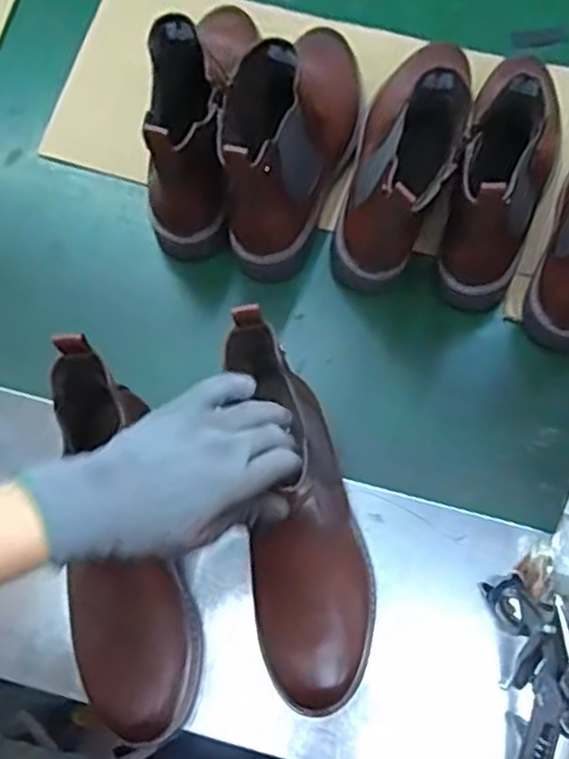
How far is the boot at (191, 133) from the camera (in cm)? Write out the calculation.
Edge pixels: (213, 9), (196, 260)
Real span ≈ 23.5 cm
Span in the image = √((213 − 196)² + (260 − 9)²) = 252 px
Focal length ≈ 700 px
Depth = focal length × real span ÷ span in the image = 700 × 23.5 ÷ 252 = 65.3 cm
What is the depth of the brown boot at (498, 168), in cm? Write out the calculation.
Edge pixels: (536, 57), (467, 312)
Real span ≈ 23.8 cm
Span in the image = √((536 − 467)² + (312 − 57)²) = 264 px
Depth = focal length × real span ÷ span in the image = 700 × 23.8 ÷ 264 = 63.1 cm
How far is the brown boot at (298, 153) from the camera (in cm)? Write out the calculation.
Edge pixels: (320, 26), (265, 282)
Real span ≈ 24.4 cm
Span in the image = √((320 − 265)² + (282 − 26)²) = 262 px
Depth = focal length × real span ÷ span in the image = 700 × 24.4 ÷ 262 = 65.2 cm
